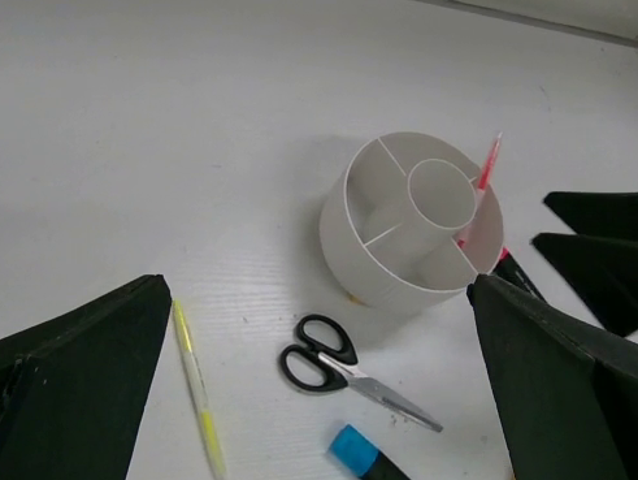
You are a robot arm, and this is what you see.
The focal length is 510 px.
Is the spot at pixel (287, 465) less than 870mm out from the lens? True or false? True
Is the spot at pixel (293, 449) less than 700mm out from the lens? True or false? True
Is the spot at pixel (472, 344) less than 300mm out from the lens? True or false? False
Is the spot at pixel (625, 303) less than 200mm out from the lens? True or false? False
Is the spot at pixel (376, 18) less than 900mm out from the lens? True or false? True
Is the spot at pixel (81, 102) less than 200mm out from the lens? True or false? False
